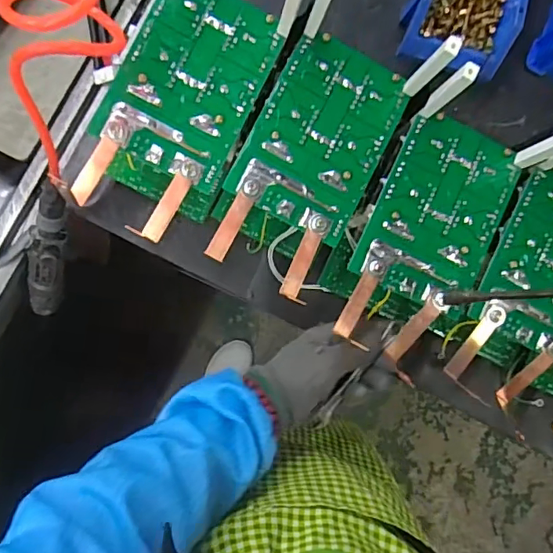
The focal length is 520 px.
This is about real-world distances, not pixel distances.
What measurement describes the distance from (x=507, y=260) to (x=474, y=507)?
42.89 inches

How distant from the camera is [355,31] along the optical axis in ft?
2.022

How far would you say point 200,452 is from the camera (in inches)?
14.64

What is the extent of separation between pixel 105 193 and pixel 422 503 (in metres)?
1.164

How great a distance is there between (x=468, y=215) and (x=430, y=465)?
103.6cm

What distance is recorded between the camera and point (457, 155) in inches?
18.53

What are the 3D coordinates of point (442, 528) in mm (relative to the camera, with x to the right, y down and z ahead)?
(422, 641, 1326)

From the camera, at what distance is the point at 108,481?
0.330 m

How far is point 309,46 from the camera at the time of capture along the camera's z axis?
0.458 m

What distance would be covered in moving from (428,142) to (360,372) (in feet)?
0.723

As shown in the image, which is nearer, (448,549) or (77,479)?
(77,479)

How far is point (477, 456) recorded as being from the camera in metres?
1.333

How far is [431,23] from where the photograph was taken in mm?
566

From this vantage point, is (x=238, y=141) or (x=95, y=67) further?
(x=95, y=67)

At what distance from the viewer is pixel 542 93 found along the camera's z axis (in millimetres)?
619

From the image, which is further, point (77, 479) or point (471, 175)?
point (471, 175)

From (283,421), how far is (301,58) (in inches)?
12.48

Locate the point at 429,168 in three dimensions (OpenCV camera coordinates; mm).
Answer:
(137, -97, 467)

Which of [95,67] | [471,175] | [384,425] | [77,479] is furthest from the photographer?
[384,425]

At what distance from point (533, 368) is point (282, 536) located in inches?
10.75

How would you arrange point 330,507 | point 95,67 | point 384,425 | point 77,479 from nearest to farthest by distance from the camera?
point 77,479 < point 330,507 < point 95,67 < point 384,425

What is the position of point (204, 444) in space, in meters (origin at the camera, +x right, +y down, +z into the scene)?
(-0.052, 0.122, 0.378)

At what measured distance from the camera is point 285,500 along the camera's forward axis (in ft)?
1.381
